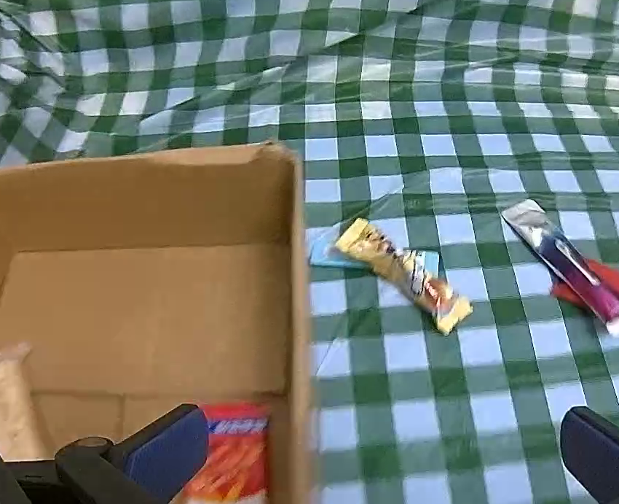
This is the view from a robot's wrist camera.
Does the silver-purple bar @ (571, 266) fall at a range of less than 99 centimeters from the camera? Answer: yes
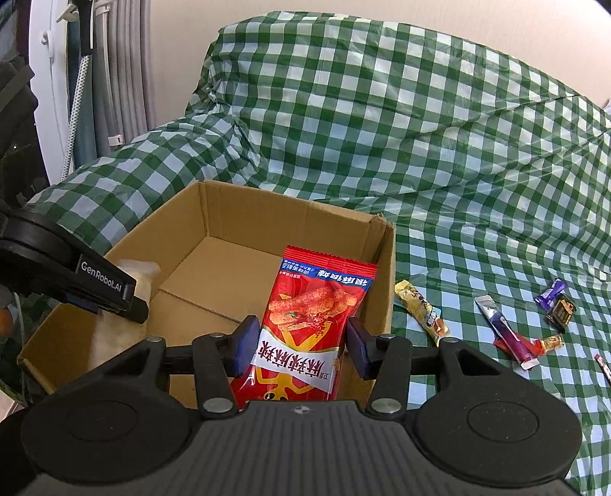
Does the yellow wrapped bar @ (420, 307) fall at a range of less than 50 centimeters from the camera? Answer: yes
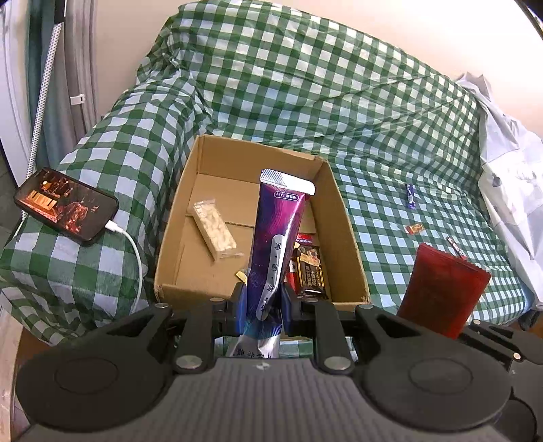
Does the point at (441, 263) fall at a range of less than 10 centimeters from the camera? Answer: no
